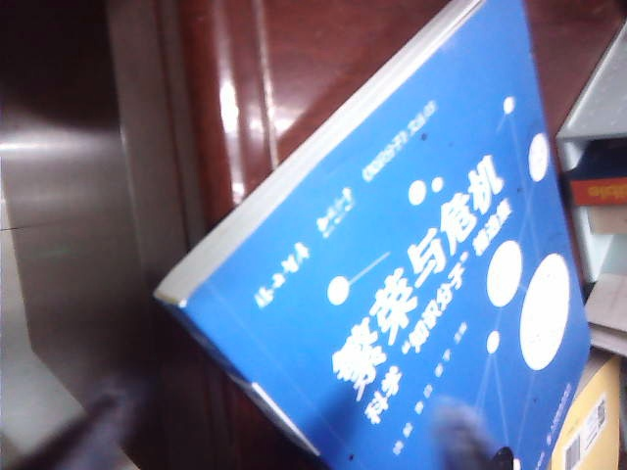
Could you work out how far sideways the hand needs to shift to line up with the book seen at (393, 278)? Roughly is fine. Right by 31 mm
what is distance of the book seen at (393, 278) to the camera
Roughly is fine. Approximately 137 mm
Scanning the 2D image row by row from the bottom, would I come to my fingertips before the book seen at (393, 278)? Yes
